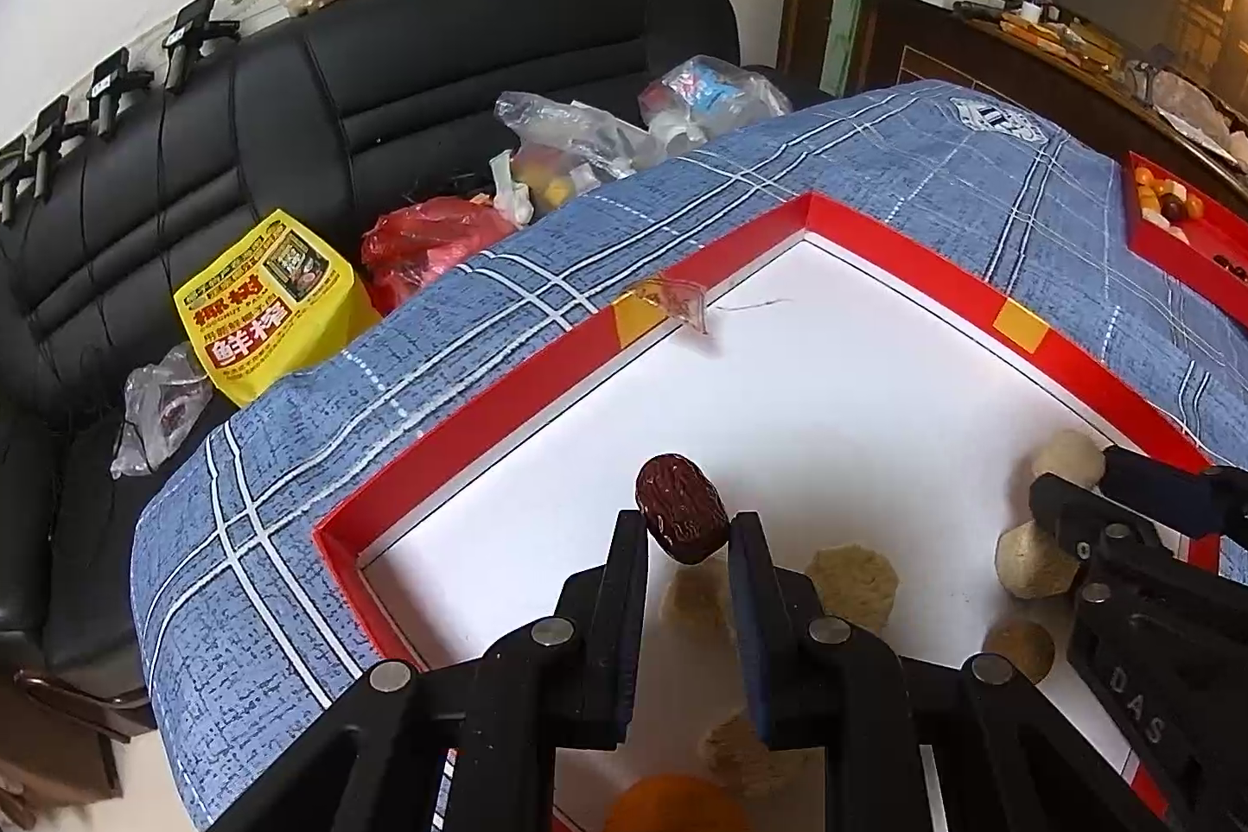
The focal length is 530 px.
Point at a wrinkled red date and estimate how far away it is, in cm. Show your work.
Position in the image: (684, 515)
Opposite edges: (655, 457), (705, 557)
Span in pixels = √((705 − 655)² + (557 − 457)²) = 112 px
True span ≈ 2.7 cm
Depth = focal length × true span / span in pixels = 530 × 2.7 / 112 = 12.8 cm
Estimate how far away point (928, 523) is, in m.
0.165
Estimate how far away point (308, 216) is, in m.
0.706
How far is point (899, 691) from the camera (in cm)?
6.3
